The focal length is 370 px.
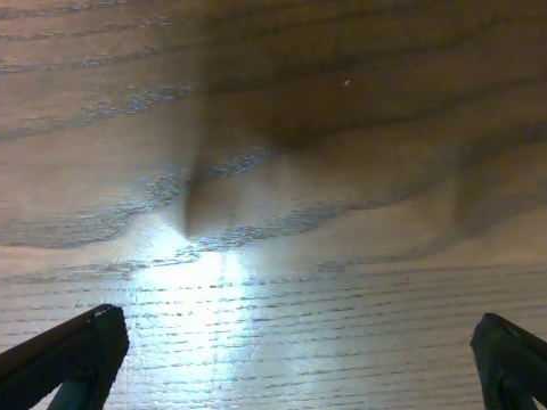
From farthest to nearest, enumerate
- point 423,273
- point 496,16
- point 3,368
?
1. point 423,273
2. point 496,16
3. point 3,368

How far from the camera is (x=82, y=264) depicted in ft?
0.440

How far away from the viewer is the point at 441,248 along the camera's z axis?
121mm

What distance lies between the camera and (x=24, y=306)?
14.1 cm

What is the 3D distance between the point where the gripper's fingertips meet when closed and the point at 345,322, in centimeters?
4.3

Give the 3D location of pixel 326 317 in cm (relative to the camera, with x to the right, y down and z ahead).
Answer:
(1.9, 4.0, 13.2)

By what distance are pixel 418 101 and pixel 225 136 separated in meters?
0.060

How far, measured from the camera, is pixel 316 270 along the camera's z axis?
127 mm

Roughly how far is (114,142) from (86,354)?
0.065m

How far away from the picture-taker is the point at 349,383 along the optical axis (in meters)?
0.138

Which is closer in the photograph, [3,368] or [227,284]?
[3,368]

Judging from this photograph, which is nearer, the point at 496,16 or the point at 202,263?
the point at 496,16

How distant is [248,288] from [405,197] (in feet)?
0.202

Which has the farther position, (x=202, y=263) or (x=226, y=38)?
(x=202, y=263)

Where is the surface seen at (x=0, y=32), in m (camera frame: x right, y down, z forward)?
(-0.081, -0.051, 0.114)

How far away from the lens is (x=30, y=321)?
0.468 feet

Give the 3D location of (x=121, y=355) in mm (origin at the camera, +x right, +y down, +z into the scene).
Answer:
(-40, 40, 100)

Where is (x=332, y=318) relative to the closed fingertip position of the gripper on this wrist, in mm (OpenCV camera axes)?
(15, 6, 37)

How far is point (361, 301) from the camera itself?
12.8 cm

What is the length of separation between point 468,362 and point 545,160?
77mm

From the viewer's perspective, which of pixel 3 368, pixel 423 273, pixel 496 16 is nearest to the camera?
pixel 3 368

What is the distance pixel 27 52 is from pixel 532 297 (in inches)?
7.16

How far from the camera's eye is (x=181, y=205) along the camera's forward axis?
12.5 centimetres

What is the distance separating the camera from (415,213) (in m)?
0.118

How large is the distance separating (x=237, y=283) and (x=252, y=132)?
0.172 ft

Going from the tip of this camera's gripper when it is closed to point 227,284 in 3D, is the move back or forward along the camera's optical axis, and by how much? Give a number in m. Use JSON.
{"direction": "forward", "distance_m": 0.037}

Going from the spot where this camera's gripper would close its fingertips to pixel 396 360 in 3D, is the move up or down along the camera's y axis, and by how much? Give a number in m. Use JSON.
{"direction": "down", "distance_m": 0.023}
